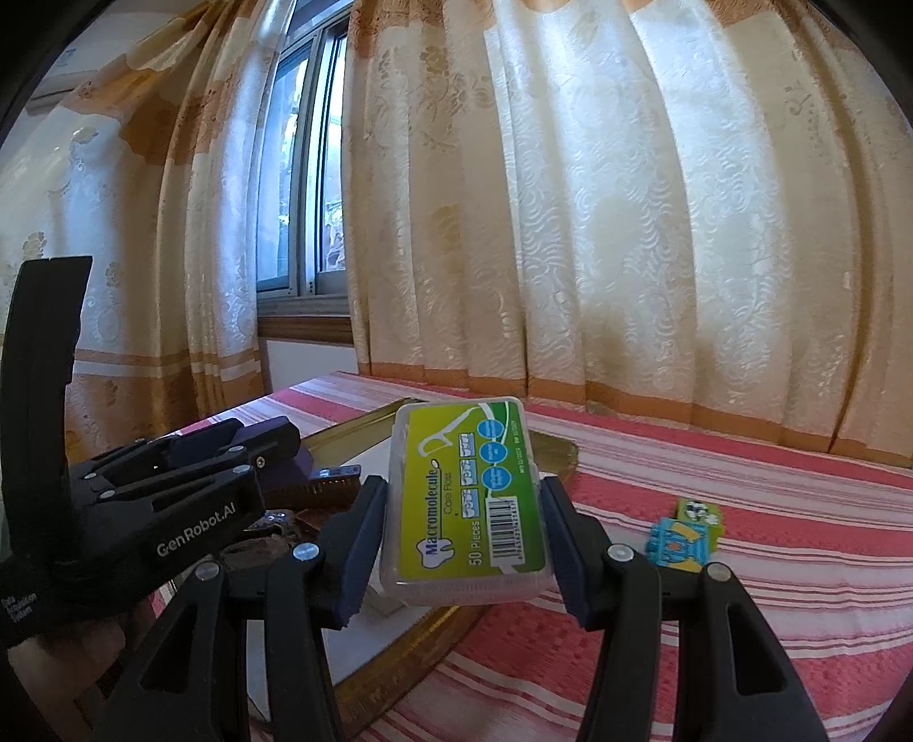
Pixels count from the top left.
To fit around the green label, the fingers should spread 0.043 m.
